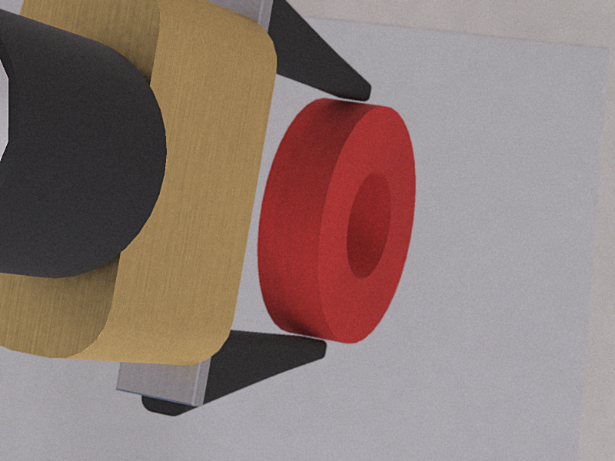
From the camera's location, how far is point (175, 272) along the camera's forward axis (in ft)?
1.64

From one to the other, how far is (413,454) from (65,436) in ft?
0.50

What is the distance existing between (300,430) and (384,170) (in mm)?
329

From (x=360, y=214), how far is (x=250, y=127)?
4.95 inches

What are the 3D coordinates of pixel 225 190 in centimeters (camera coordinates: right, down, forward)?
(-2.0, -1.0, 51.7)

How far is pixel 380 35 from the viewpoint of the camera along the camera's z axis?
3.245ft

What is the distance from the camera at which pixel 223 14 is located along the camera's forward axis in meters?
0.51

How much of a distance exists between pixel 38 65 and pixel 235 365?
0.16 meters

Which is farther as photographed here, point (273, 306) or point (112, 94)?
point (273, 306)

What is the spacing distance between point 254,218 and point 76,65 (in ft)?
1.73

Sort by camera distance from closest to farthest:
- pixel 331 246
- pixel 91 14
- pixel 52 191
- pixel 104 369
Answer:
1. pixel 52 191
2. pixel 91 14
3. pixel 331 246
4. pixel 104 369

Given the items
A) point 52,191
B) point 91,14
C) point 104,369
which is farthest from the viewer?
point 104,369

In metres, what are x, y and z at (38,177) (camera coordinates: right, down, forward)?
(-0.053, -0.011, 0.422)

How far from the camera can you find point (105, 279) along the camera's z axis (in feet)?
1.56

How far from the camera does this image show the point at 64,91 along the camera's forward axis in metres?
0.43

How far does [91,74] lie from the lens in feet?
1.46

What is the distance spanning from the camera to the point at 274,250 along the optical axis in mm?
601

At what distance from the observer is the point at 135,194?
1.505 ft

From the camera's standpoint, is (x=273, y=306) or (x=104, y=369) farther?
(x=104, y=369)

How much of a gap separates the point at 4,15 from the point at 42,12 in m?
0.06

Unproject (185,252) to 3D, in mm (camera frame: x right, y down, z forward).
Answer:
(-29, 5, 503)

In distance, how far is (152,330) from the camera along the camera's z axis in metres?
0.49
